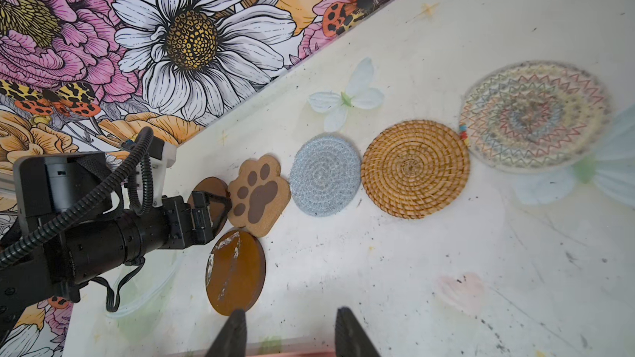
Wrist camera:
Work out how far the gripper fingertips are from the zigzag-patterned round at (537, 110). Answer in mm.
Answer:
around 289 millimetres
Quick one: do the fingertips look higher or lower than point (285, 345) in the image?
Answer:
higher
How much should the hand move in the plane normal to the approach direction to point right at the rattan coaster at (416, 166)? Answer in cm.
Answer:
right: 14.1 centimetres, down: 2.7 centimetres
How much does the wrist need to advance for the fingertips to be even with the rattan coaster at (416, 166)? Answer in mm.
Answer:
around 188 millimetres
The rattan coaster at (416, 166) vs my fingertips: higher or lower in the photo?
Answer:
higher
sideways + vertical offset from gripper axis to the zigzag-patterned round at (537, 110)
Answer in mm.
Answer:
right: 231 millimetres, up: 33 millimetres
